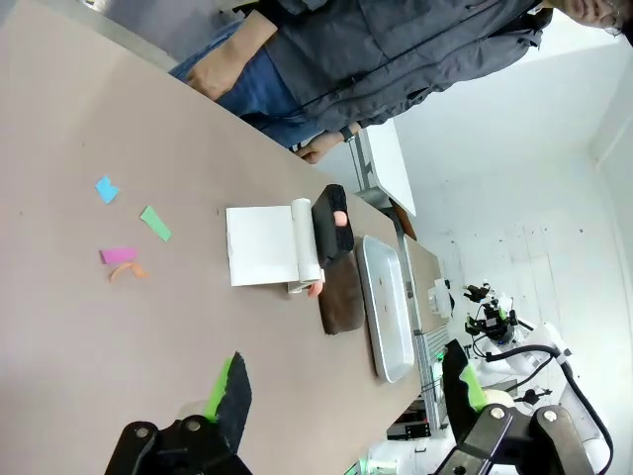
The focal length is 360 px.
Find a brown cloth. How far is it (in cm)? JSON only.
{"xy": [341, 307], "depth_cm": 66.3}
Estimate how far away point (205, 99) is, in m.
0.465
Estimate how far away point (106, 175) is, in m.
0.300
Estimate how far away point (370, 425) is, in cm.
68.1
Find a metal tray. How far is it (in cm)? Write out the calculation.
Pixel: (386, 307)
Endpoints: (375, 238), (397, 380)
Span in the image = √((397 - 375)² + (380 - 238)²) = 144 px
Actual span ≈ 36.4 cm
Depth = focal length · actual span / span in the image = 360 · 36.4 / 144 = 91.0 cm
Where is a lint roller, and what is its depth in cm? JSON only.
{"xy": [305, 247], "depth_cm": 44.7}
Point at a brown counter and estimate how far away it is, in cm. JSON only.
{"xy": [79, 327], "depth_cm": 24.4}
